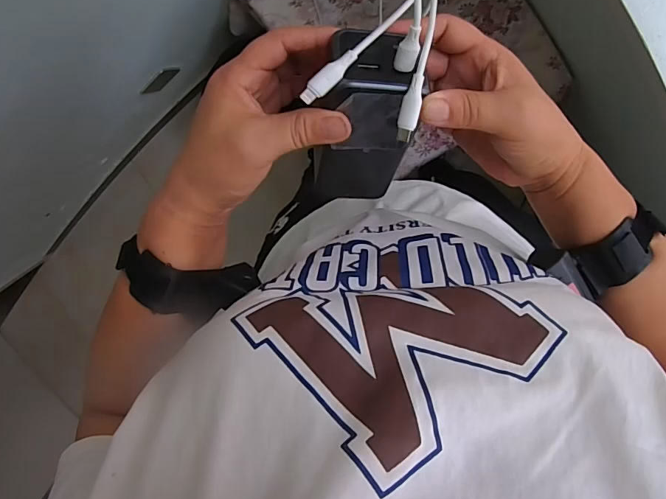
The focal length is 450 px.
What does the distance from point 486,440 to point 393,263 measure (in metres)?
0.123

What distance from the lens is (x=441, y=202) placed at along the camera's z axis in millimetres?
392

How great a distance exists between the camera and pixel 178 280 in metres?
0.284

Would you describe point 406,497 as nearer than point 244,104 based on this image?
Yes

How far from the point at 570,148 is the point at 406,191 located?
19.1 cm

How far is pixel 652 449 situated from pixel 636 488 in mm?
21

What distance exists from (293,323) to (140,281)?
12.5 cm

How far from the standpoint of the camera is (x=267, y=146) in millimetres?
241

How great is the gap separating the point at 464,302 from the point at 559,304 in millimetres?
52

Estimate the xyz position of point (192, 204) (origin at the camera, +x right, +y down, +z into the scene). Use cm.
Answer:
(-8.5, -2.9, 26.6)

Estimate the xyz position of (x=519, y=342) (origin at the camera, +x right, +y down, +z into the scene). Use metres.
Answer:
(0.087, 0.042, 0.196)

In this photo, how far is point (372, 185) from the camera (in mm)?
327

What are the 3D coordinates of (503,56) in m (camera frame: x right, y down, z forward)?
(0.099, -0.117, 0.239)

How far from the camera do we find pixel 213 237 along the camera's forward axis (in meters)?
0.299

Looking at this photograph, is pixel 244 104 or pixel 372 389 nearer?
pixel 372 389

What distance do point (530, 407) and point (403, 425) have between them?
0.058 meters

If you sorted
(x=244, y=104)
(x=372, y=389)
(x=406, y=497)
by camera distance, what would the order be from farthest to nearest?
1. (x=244, y=104)
2. (x=372, y=389)
3. (x=406, y=497)

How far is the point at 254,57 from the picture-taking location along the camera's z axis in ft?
0.794

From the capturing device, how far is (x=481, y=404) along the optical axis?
178mm

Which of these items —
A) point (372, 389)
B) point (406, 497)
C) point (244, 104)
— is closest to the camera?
point (406, 497)

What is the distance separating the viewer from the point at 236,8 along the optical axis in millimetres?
783

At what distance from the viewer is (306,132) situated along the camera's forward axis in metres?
0.239
